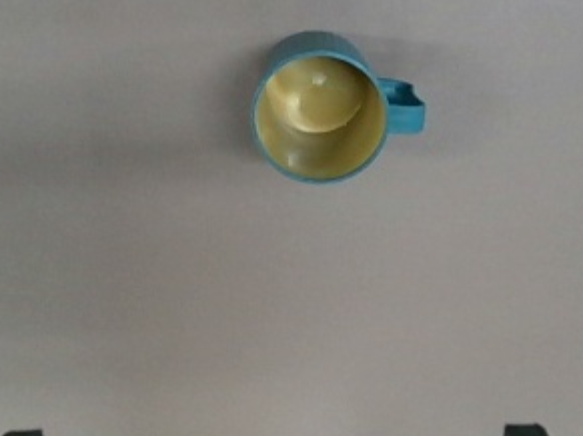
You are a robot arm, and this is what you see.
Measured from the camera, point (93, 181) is 573 mm away.
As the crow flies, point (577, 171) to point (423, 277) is 141 mm.
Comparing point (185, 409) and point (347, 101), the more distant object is point (185, 409).
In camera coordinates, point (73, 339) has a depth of 626 mm.
